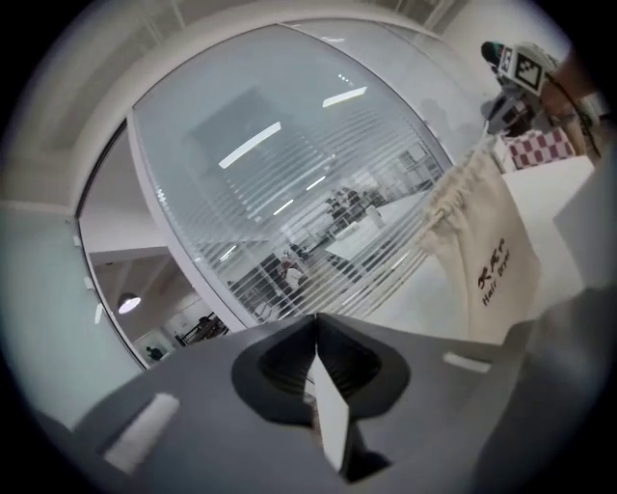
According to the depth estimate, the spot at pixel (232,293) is 40.3 cm from the camera.
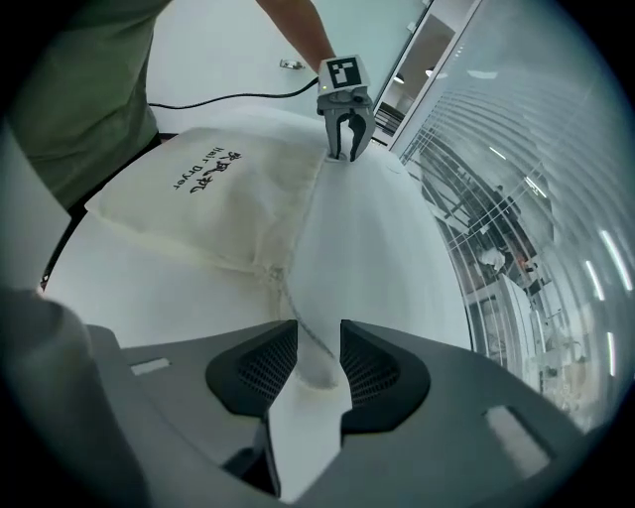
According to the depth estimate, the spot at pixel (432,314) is 18.1 cm from the camera.
